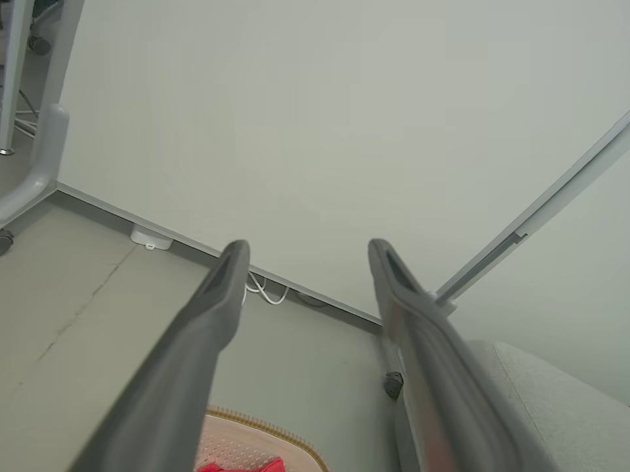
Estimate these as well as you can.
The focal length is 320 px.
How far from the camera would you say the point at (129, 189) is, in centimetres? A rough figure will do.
69 centimetres
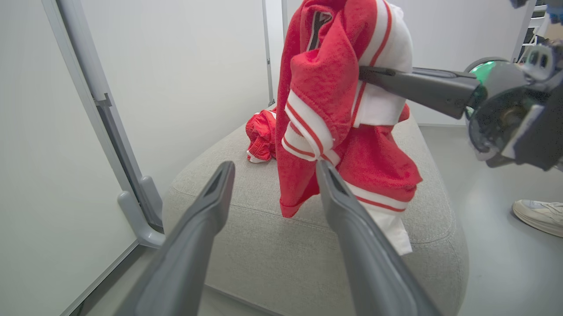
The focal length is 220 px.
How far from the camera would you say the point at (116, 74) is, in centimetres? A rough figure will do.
55 centimetres
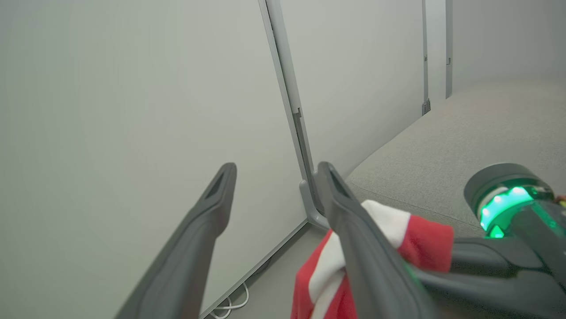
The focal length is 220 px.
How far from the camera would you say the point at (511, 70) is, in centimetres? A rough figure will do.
103 centimetres
